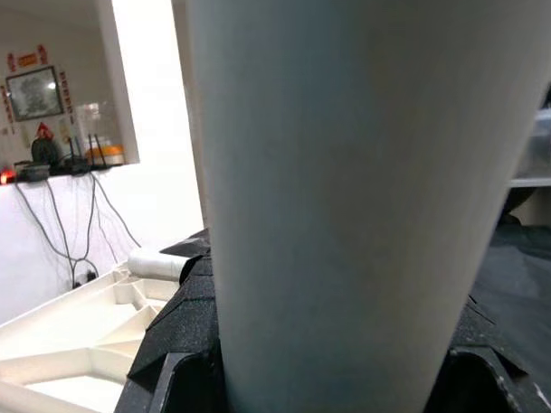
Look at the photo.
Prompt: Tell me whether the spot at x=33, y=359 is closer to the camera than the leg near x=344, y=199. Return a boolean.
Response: false

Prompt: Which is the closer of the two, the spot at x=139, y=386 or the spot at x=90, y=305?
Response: The spot at x=139, y=386 sits closer.

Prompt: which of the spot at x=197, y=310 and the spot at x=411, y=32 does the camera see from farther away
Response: The spot at x=197, y=310 sits farther back.

